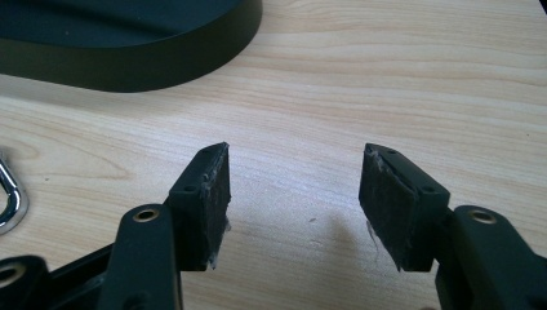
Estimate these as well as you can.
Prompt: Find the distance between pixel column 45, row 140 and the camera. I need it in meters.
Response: About 0.139 meters.

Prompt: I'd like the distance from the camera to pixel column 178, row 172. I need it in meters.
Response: About 0.129 meters.

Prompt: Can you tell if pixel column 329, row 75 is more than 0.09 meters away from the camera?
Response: Yes.

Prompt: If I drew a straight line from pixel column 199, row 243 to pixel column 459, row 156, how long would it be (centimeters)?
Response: About 12.7 centimeters.

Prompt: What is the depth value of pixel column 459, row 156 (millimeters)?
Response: About 134 millimeters.

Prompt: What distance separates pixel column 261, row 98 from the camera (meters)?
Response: About 0.153 meters.

